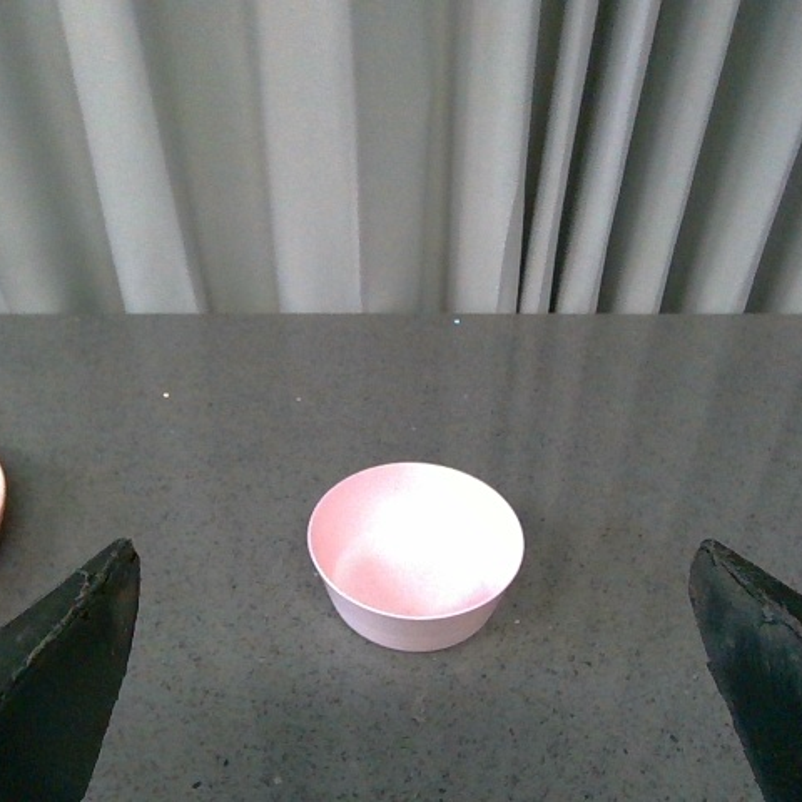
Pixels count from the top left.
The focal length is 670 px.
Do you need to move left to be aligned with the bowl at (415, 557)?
No

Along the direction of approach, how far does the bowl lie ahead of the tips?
Approximately 24.7cm

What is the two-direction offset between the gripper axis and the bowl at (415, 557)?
2.7cm right; 22.7cm down

